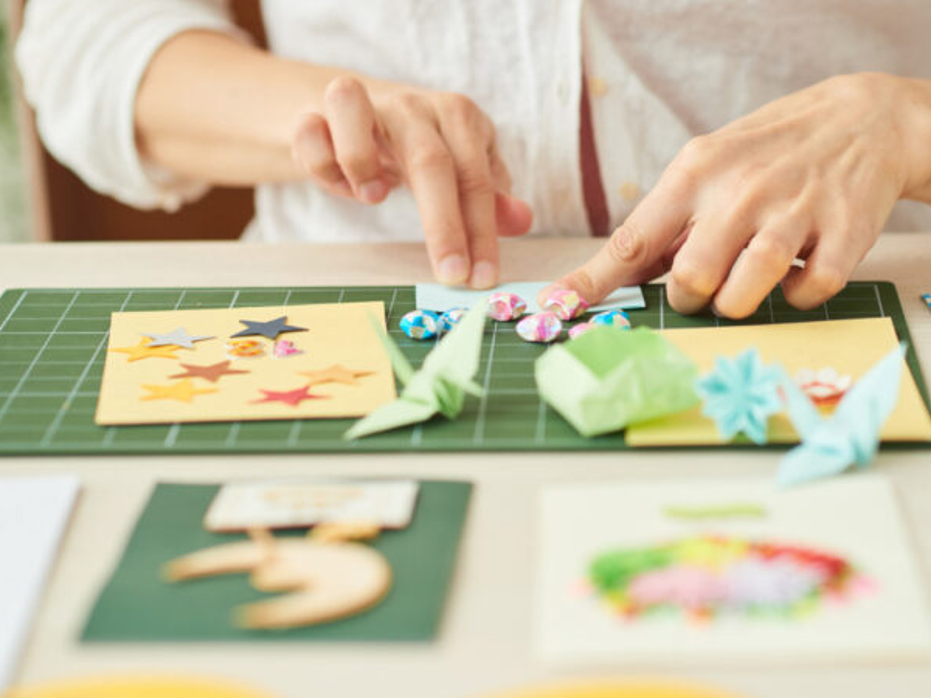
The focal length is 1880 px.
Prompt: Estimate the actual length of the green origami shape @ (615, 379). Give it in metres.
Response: 0.068

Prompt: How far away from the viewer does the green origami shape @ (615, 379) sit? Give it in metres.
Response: 0.812

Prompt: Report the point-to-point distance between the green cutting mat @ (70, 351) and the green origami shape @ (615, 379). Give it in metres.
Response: 0.281

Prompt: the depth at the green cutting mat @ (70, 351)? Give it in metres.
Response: 0.917

